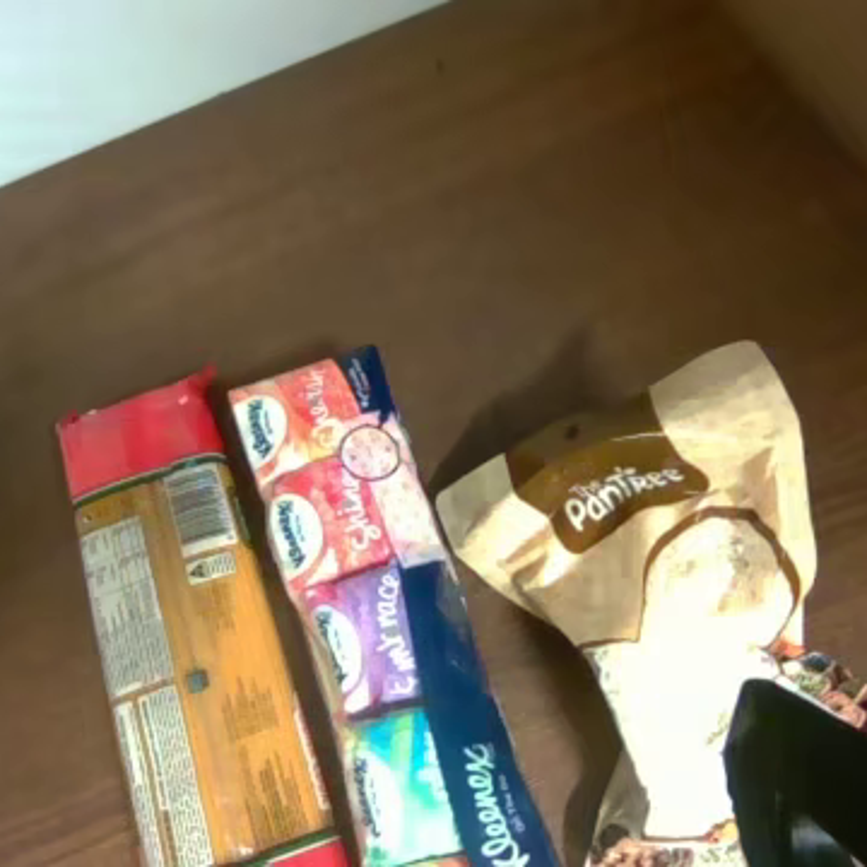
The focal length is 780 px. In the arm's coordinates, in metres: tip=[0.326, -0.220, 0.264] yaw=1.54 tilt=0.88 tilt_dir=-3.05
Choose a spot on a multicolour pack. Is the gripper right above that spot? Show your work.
Multicolour pack: at (439, 798)
Where the gripper would land: (432, 770)
Offset right in the picture ≈ 0.002 m
Offset up in the picture ≈ -0.009 m
Picture right, in the arm's axes = (cos(yaw), sin(yaw)) = (cos(1.54), sin(1.54)) = (0.031, 1.000)
Picture up, in the arm's axes = (-sin(yaw), cos(yaw)) = (-1.000, 0.031)
Move = offset right × picture right + offset up × picture up = 0.002 × (0.031, 1.000) + (-0.009) × (-1.000, 0.031) = (0.009, 0.002) m
Goal = tip + move = (0.326, -0.220) + (0.009, 0.002) = (0.335, -0.218) m
Distance to move = √(0.009² + 0.002²) = 0.009 m
Lined up (within 0.02 m)? 0.009 < 0.02, so yes
